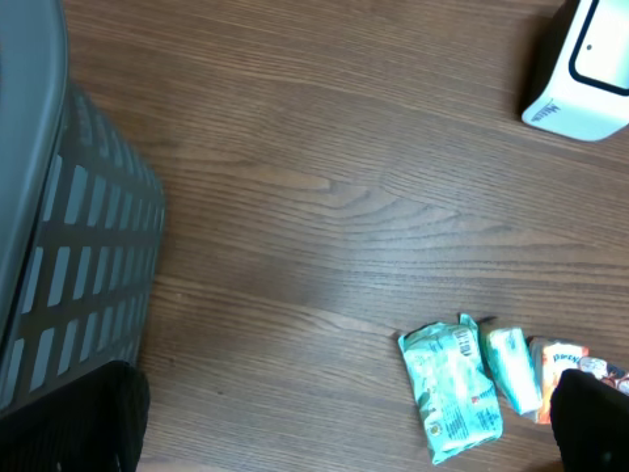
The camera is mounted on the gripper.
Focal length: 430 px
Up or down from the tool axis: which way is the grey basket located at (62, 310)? down
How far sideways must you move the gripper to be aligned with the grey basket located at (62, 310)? left by 12.6 centimeters
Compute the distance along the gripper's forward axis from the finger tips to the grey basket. roughly 8.3 centimeters
